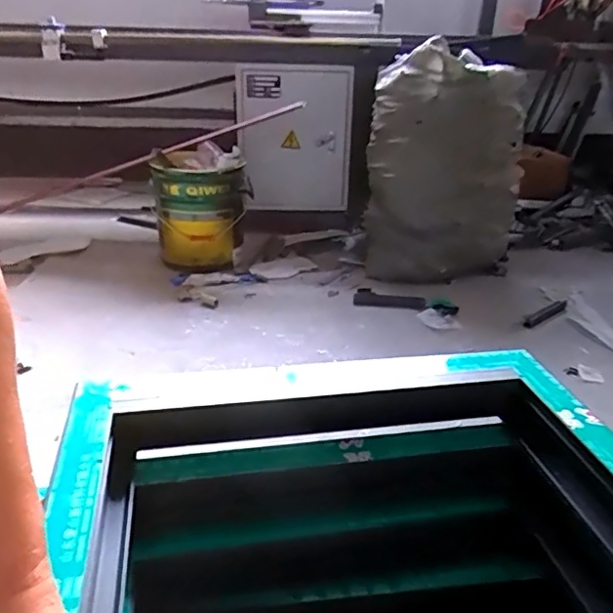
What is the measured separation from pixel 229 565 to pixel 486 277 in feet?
4.865

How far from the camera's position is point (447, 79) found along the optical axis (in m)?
1.618

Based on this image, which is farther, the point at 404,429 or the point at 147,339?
the point at 147,339

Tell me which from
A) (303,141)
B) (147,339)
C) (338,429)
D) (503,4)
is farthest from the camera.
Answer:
(503,4)

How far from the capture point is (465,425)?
74.0 cm

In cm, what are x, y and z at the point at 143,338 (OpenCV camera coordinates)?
(-40.8, 8.0, 145.7)

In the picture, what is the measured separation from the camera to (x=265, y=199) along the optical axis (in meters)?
2.225

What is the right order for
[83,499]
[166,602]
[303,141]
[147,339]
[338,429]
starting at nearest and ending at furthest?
[83,499] → [166,602] → [338,429] → [147,339] → [303,141]

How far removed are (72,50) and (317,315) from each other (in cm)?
117.7

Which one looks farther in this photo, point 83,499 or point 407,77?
point 407,77

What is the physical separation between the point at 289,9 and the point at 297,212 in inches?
27.54

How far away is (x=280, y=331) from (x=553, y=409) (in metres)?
0.905

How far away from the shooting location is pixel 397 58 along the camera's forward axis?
175.2 centimetres

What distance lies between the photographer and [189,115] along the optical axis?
90.68 inches

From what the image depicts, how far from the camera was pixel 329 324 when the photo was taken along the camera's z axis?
5.150 feet

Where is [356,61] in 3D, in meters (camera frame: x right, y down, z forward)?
(0.174, -0.852, 2.015)

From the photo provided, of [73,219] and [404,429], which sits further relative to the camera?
[73,219]

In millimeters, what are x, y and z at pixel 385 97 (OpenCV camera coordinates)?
(235, -626, 1735)

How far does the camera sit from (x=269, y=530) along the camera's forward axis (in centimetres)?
65.9

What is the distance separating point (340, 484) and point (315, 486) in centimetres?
2.9

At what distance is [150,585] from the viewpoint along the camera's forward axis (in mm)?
634

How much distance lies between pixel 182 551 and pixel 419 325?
3.395 feet

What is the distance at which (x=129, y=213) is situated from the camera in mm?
2395
